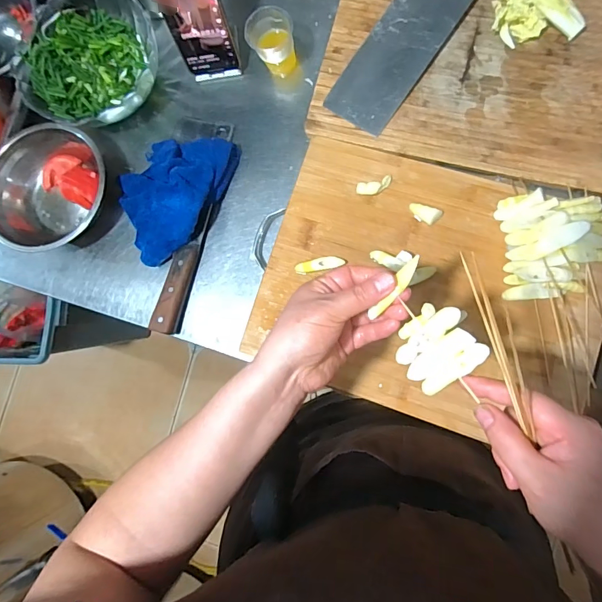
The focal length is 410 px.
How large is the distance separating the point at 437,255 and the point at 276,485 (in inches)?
11.98

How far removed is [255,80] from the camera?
0.57 m

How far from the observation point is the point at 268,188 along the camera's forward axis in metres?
0.55

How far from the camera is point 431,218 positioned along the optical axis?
18.46 inches

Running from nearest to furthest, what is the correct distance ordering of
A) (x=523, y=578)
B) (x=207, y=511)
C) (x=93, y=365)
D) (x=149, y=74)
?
1. (x=523, y=578)
2. (x=207, y=511)
3. (x=149, y=74)
4. (x=93, y=365)

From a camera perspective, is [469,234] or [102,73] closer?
[469,234]

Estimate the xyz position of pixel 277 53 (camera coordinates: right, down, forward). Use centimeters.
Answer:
(-2.9, -32.1, 51.0)

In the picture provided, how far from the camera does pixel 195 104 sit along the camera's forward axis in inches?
23.27

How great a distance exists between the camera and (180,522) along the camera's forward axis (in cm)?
32.1

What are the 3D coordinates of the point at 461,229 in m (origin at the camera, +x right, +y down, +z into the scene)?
(0.194, -0.087, 0.471)

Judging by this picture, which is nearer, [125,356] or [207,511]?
[207,511]

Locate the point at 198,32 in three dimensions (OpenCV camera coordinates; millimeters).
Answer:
(-132, -350, 520)

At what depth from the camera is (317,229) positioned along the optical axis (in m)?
0.51

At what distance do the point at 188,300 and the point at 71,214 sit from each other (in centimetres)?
21.6

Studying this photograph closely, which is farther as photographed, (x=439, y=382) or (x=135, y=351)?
(x=135, y=351)

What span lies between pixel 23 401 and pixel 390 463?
1.44 meters

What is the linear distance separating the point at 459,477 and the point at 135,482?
0.911 ft

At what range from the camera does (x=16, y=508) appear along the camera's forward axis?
1.37 metres

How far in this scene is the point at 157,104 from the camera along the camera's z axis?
60.1 cm

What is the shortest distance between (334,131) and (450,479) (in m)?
0.42

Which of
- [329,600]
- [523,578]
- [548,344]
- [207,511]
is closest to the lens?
[329,600]

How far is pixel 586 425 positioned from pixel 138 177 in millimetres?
562

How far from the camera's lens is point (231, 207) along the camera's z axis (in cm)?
55.6
